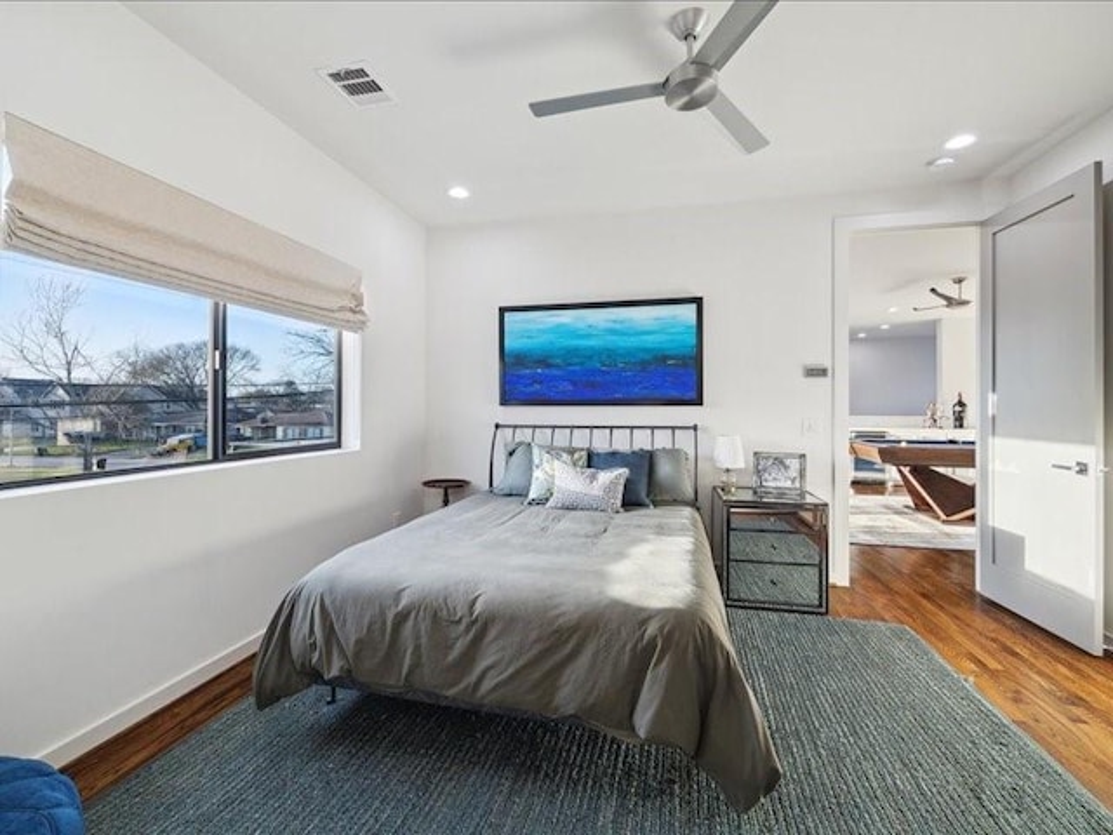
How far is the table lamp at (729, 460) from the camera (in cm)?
350.8
